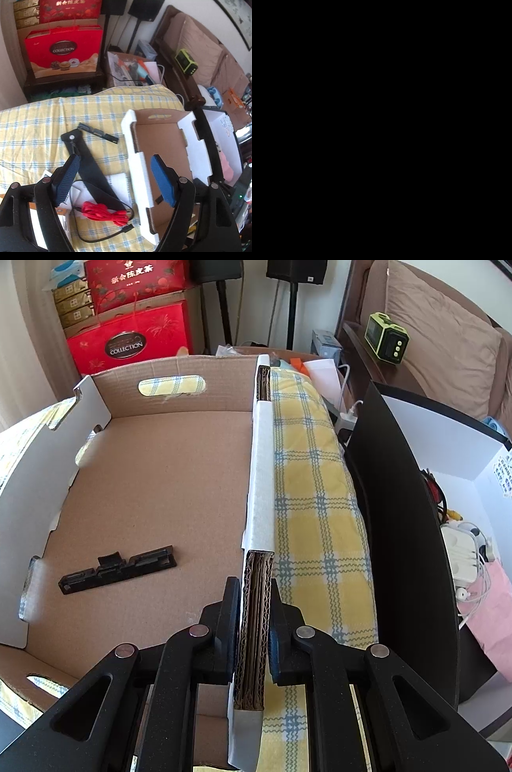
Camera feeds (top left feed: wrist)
How far is the yellow checked cloth @ <38, 131> from where the picture was taken (cm)? A rough figure will do. Don't use digits.

twenty centimetres

How far would I have to move to get from the spot at pixel <136, 192> to the yellow checked cloth @ <38, 131> in a straight line (cm)? A rough figure will do. Don't use digits.

twenty-three centimetres

Which is nearest the camera out of the spot at pixel <70, 122> and the spot at pixel <136, 192>?

the spot at pixel <136, 192>

Would the spot at pixel <90, 170> be farther from the viewpoint than the spot at pixel <183, 141>?

no

Who is nearer to the camera, the spot at pixel <155, 143> or the spot at pixel <193, 70>?

the spot at pixel <155, 143>

What's the distance from my viewpoint to the spot at pixel <184, 124> (cm)? A rough figure will do. Don't use digits.

thirty centimetres

Could you work out the distance between the spot at pixel <184, 124> and the spot at pixel <90, 170> (cm)? A rough figure will do. Don't use digits.

twenty-six centimetres

